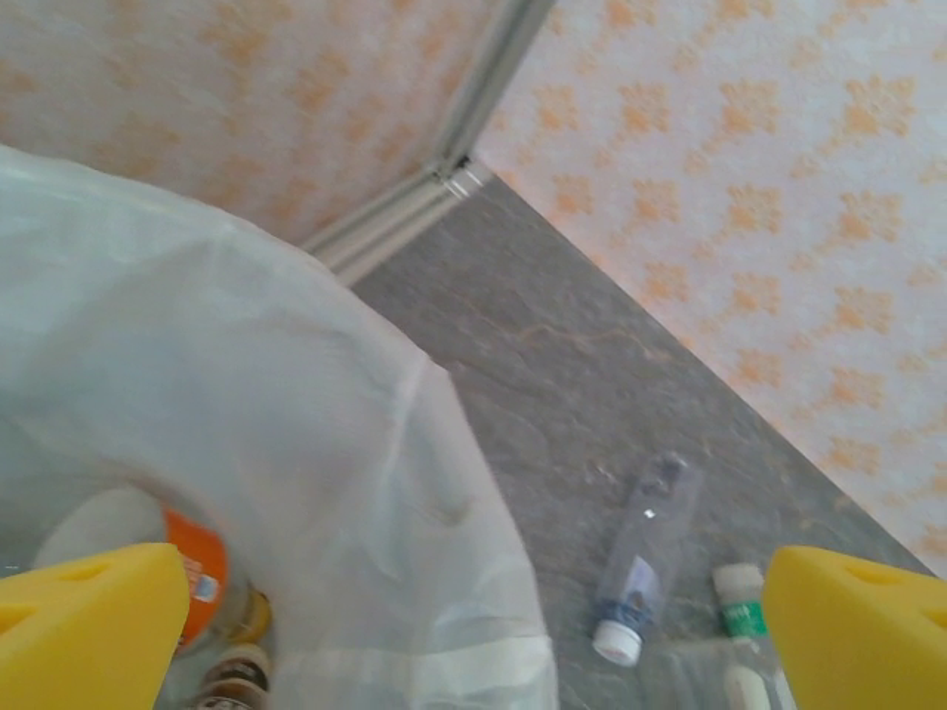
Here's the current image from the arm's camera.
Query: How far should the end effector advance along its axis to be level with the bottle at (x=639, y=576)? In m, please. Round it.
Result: About 0.27 m.
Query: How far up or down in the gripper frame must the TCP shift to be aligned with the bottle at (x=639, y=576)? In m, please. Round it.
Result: Down by 0.28 m.
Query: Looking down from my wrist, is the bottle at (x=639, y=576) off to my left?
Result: No.
